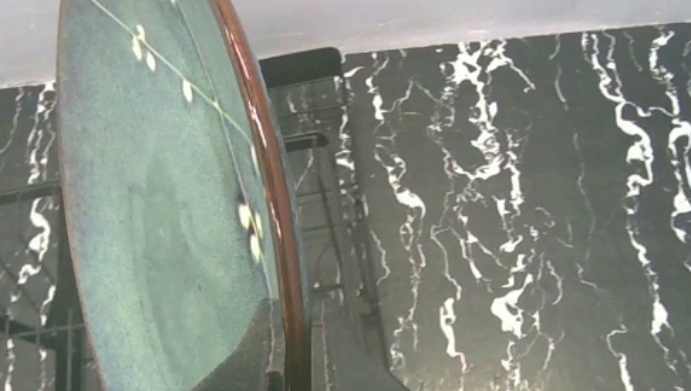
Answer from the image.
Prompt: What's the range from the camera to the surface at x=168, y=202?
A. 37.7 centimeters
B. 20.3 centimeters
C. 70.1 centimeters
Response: B

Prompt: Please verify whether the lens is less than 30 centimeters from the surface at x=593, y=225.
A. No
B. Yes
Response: A

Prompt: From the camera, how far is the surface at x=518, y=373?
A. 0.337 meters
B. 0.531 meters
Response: B

